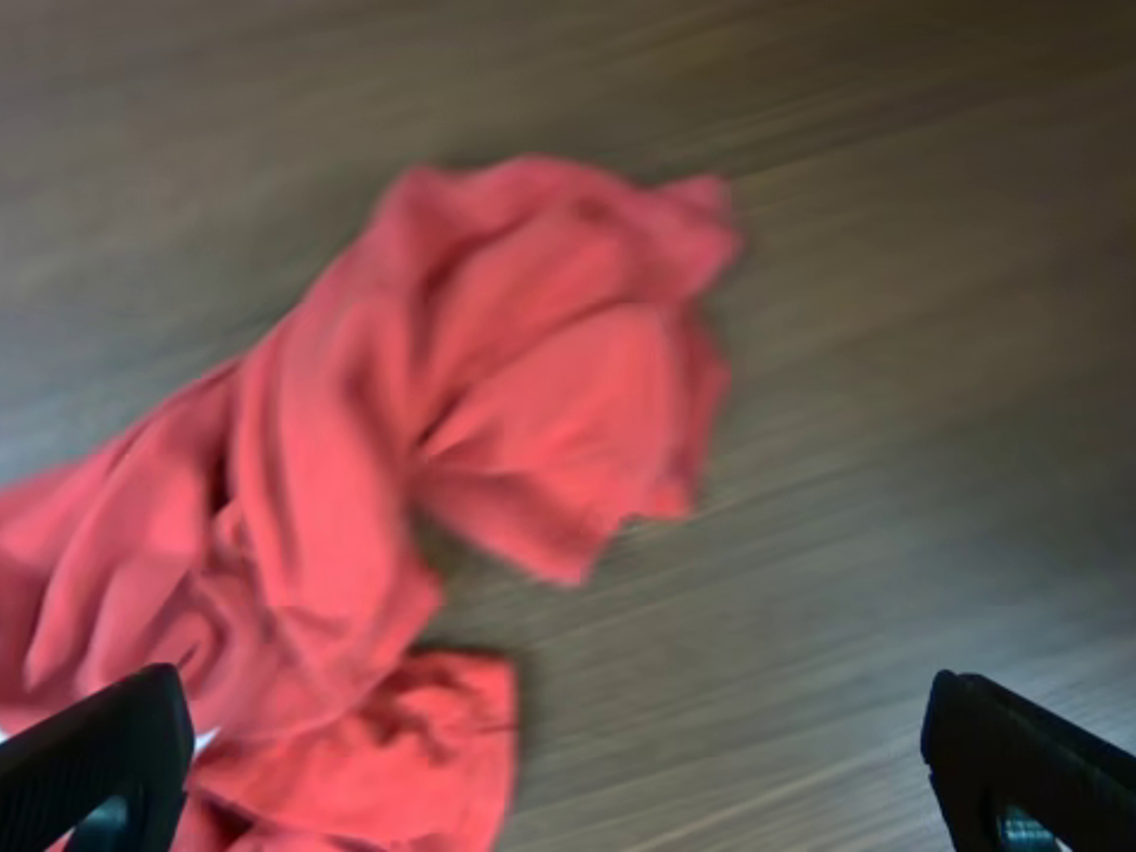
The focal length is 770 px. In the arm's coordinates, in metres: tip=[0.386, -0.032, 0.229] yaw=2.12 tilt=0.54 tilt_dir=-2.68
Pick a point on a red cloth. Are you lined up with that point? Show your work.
Red cloth: pixel (481, 382)
Going straight down, the gripper lands at: (546, 569)
Gap right in the picture ~ -0.026 m
Gap up in the picture ~ 0.074 m
Picture right, in the arm's axes = (cos(yaw), sin(yaw)) = (cos(2.12), sin(2.12)) = (-0.522, 0.853)
Picture up, in the arm's axes = (-sin(yaw), cos(yaw)) = (-0.853, -0.522)
Move = gap right * picture right + gap up * picture up = -0.026 * (-0.522, 0.853) + 0.074 * (-0.853, -0.522) = (-0.050, -0.061) m
Target = tip + move = (0.386, -0.032) + (-0.050, -0.061) = (0.336, -0.093) m
Length of the move = sqrt((-0.050)**2 + (-0.061)**2) = 0.079 m
Lined up (within 0.02 m)? 0.079 >= 0.02, so no
